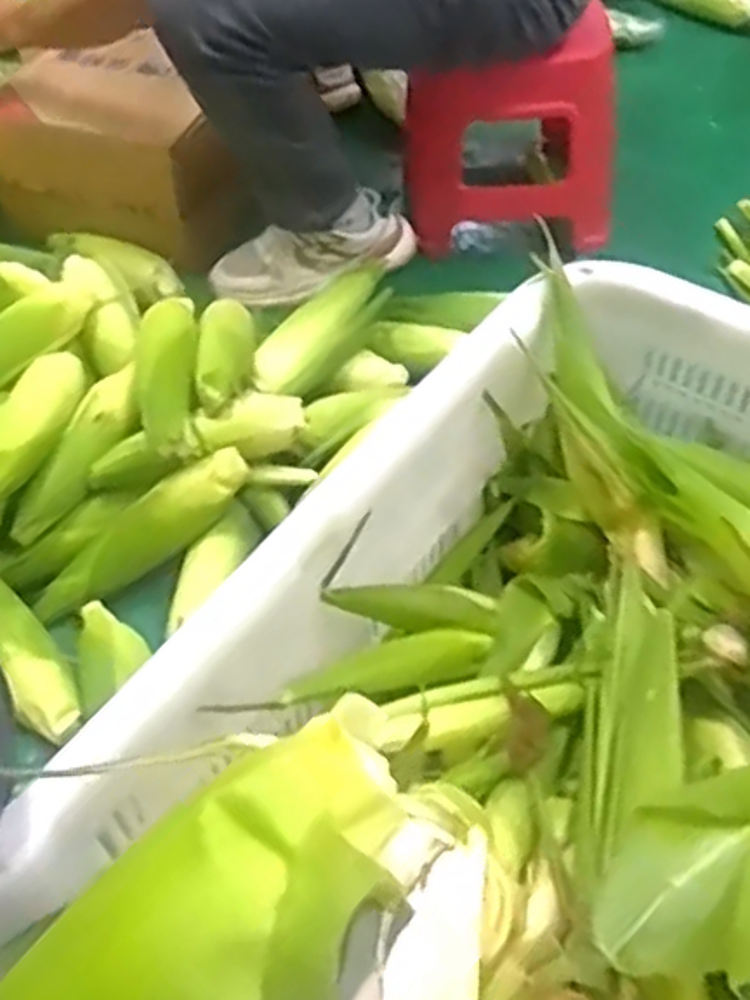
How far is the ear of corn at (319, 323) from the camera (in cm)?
110.9
